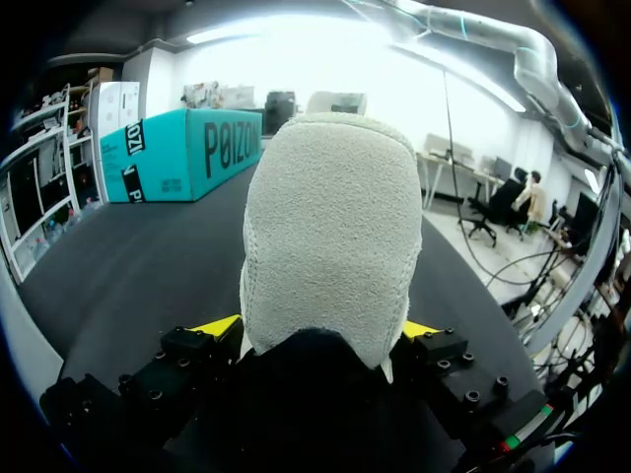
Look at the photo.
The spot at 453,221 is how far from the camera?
97.6 in.
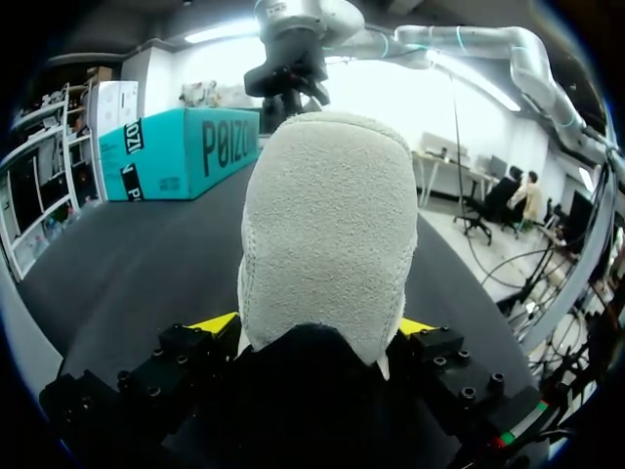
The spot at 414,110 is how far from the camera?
97.7 in.
